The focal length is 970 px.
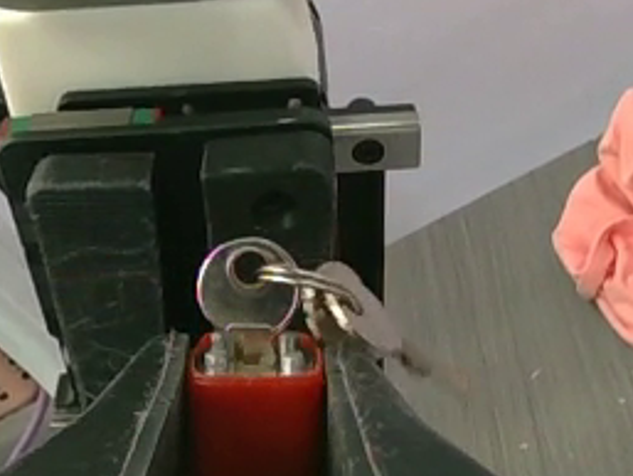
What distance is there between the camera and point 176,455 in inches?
4.68

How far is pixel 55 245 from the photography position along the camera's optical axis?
167mm

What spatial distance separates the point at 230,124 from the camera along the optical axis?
170mm

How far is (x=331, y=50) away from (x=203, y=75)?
0.651 meters

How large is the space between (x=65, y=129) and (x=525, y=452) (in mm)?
488

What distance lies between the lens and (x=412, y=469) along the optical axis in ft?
0.300

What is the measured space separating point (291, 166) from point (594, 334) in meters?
0.517

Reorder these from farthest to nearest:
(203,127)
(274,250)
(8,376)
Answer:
(8,376), (203,127), (274,250)

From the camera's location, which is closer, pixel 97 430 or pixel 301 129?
pixel 97 430

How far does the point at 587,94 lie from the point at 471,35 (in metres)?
0.115

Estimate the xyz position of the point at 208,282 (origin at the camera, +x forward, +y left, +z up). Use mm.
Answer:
(143, 16, -7)

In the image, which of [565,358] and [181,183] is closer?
[181,183]

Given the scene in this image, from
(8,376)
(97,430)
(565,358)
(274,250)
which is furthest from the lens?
(8,376)

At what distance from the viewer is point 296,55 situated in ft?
0.591

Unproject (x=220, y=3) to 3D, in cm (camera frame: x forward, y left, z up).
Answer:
(17.1, 1.7, 4.2)

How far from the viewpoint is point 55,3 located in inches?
6.60

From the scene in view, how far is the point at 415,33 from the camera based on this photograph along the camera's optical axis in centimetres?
80.7

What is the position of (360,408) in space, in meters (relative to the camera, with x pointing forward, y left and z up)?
(0.110, -0.005, -0.019)

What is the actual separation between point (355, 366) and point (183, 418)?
0.023 meters

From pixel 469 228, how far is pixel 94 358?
656mm

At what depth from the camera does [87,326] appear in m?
0.171

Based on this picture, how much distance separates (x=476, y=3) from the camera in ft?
2.596
